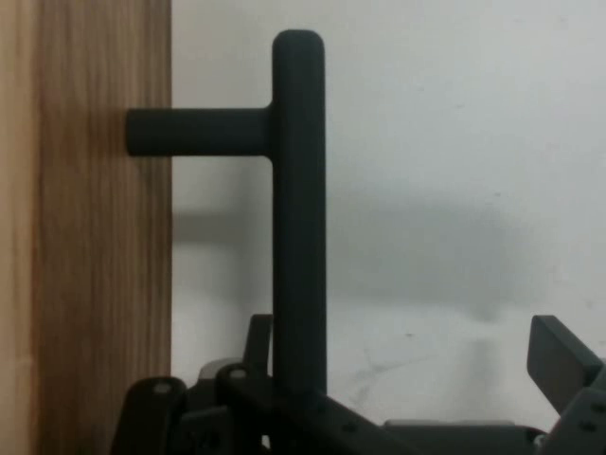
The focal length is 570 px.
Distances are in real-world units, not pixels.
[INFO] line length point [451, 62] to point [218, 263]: 0.125 metres
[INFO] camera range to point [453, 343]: 0.231 metres
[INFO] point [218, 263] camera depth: 0.233 metres
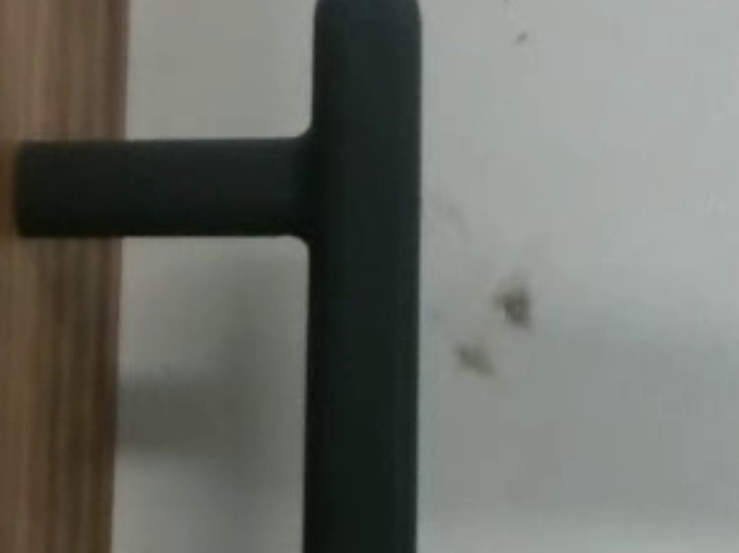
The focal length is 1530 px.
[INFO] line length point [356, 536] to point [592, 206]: 0.104 metres
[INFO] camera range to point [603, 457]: 0.269 metres
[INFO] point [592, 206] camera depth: 0.278 metres
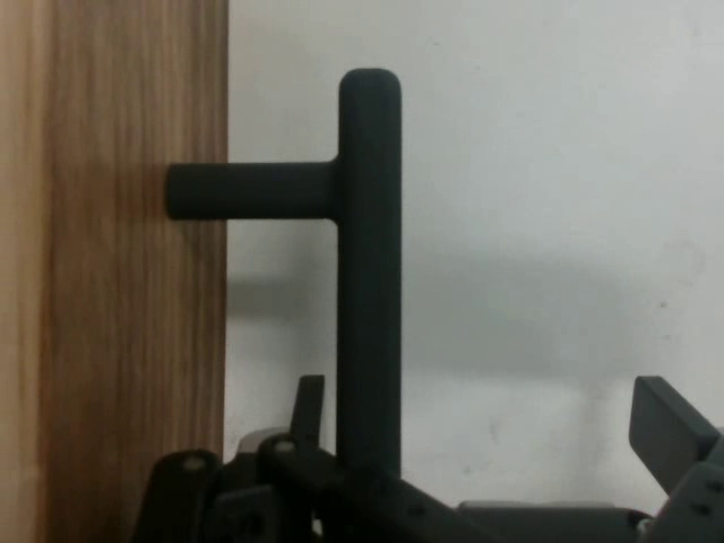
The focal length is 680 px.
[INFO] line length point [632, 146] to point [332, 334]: 0.117 metres
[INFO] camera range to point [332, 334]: 0.231 metres
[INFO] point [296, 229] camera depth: 0.234 metres
